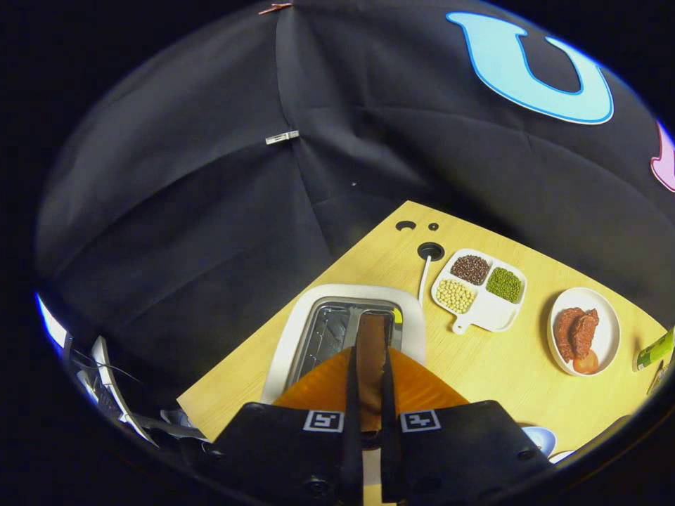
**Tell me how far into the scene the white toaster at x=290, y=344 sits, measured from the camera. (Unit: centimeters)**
The depth is 18.3 centimeters.

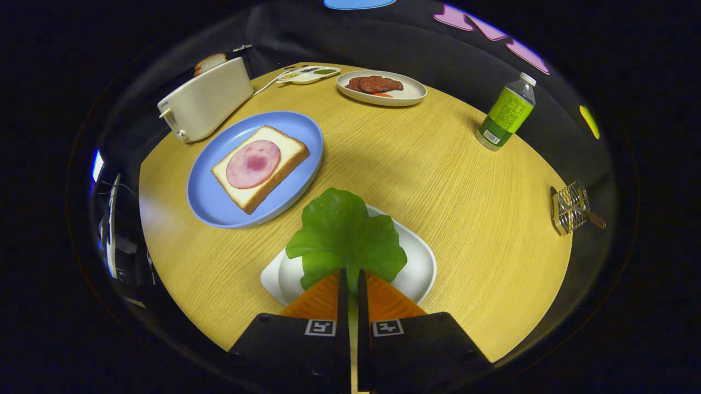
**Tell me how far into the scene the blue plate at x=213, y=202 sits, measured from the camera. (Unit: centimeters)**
The depth is 18.3 centimeters.

